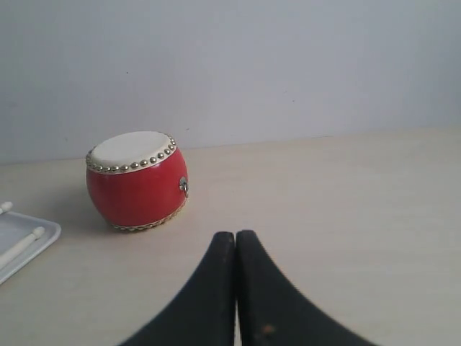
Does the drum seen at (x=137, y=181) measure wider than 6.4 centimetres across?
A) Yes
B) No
A
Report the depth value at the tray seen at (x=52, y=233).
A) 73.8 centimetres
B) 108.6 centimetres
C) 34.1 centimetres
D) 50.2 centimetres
D
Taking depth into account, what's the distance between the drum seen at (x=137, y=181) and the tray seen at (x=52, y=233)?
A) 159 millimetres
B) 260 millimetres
A
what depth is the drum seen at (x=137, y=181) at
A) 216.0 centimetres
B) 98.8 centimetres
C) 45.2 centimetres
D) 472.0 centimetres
C
